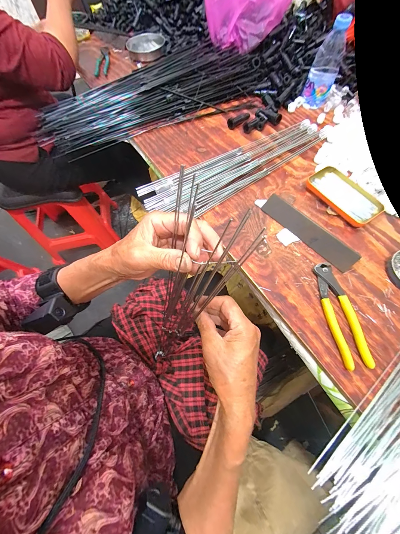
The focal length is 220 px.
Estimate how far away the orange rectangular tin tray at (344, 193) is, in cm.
44.4
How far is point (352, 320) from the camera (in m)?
0.338
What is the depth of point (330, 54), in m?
0.487
